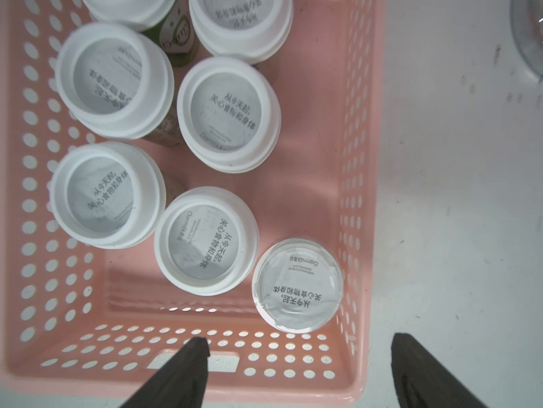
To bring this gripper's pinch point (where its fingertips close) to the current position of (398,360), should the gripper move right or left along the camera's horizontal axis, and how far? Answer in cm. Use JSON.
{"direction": "right", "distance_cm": 3.6}

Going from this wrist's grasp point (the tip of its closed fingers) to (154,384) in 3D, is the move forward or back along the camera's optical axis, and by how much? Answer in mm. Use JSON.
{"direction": "back", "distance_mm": 27}

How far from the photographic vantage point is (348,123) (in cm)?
20.8

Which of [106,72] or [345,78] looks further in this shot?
[345,78]

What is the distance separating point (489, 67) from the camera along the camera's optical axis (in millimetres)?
233

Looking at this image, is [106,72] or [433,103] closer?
[106,72]

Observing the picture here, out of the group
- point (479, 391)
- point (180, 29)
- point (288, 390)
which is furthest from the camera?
point (479, 391)

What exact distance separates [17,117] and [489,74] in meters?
0.425

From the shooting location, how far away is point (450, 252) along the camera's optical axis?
23.0cm

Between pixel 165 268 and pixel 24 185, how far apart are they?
0.428 ft

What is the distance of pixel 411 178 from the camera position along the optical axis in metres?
0.233

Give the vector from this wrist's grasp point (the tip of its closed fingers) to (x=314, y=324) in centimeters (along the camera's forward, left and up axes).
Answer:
(7.3, -2.2, -2.9)

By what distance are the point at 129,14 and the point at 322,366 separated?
27.8 cm

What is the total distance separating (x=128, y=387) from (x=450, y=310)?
0.299m

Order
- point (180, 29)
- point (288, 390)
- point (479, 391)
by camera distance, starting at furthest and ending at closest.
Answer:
point (479, 391)
point (180, 29)
point (288, 390)

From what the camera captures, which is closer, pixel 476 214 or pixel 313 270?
pixel 313 270

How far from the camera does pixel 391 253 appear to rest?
0.232 metres

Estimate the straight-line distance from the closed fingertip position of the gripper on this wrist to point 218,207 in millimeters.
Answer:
97

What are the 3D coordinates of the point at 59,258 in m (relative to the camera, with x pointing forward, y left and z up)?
(0.213, 0.188, -0.046)

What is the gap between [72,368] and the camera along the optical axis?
0.169 m

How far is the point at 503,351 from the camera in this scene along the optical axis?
0.227 metres

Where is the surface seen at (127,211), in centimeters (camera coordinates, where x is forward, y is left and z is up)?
(16.4, 10.0, -0.6)

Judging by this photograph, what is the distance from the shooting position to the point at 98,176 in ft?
0.546

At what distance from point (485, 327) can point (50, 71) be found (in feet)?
1.525

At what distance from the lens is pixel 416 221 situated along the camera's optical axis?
0.232 m

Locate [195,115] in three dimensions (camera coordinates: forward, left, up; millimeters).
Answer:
(165, 52, 57)

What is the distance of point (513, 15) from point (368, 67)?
212 mm
